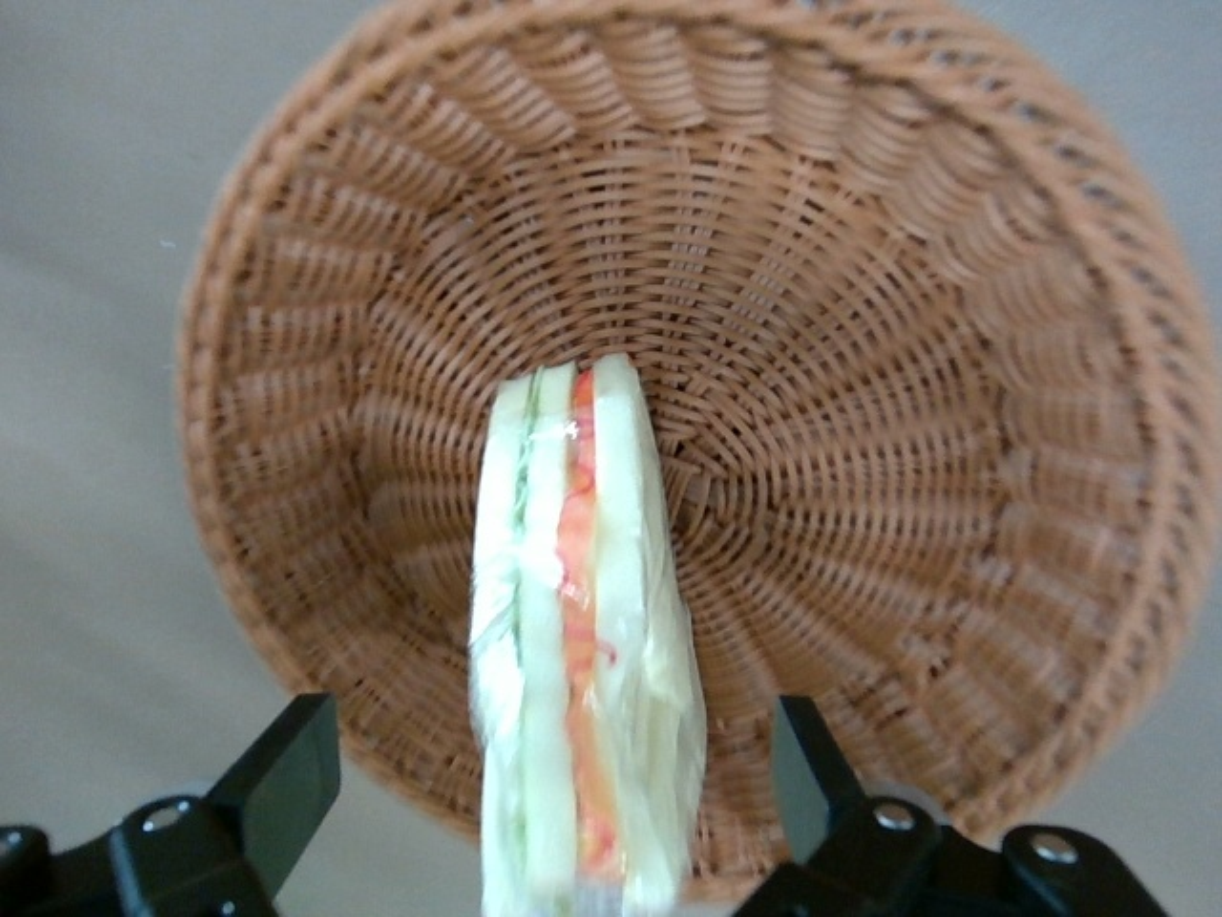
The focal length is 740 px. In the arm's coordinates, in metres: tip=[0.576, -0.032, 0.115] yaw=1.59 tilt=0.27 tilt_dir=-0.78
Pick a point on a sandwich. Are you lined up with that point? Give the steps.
Sandwich: at (587, 633)
Where the gripper would land: (587, 641)
Error right in the image: about -0.001 m
Error up in the image: about 0.001 m
Image right, in the arm's axes = (cos(yaw), sin(yaw)) = (cos(1.59), sin(1.59)) = (-0.019, 1.000)
Image up, in the arm's axes = (-sin(yaw), cos(yaw)) = (-1.000, -0.019)
Move = error right * image right + error up * image up = -0.001 * (-0.019, 1.000) + 0.001 * (-1.000, -0.019) = (-0.001, -0.001) m
New position = tip + move = (0.576, -0.032) + (-0.001, -0.001) = (0.575, -0.033) m
Distance to move = sqrt((-0.001)^2 + (-0.001)^2) = 0.001 m
Lined up (within 0.02 m)? 0.001 < 0.02, so yes
